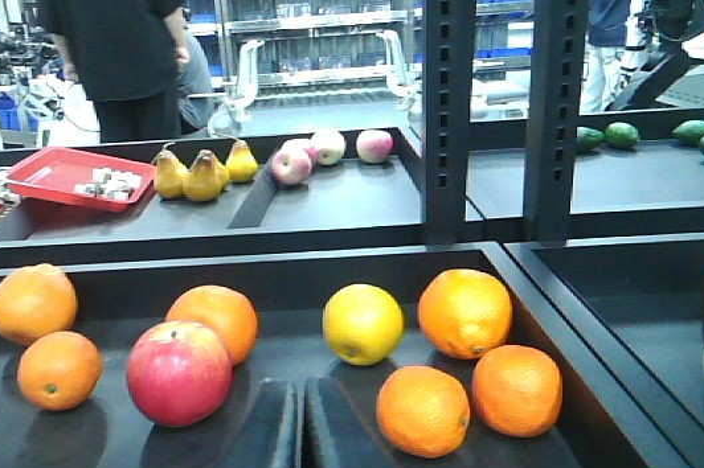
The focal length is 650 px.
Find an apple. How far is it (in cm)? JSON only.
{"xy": [179, 361], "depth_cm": 57.1}
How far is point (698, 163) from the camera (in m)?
1.33
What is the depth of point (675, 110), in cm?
148.8
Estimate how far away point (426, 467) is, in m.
0.54
